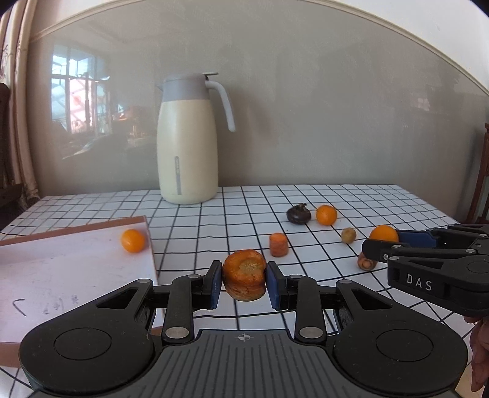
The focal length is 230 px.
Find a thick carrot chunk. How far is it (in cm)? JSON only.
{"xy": [244, 275], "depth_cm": 13.0}
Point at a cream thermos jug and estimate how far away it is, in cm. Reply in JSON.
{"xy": [186, 141], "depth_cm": 42.6}
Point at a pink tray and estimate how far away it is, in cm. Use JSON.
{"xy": [61, 275], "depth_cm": 23.7}
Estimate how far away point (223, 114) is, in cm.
54.1
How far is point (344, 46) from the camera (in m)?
0.484
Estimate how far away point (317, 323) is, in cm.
6.5
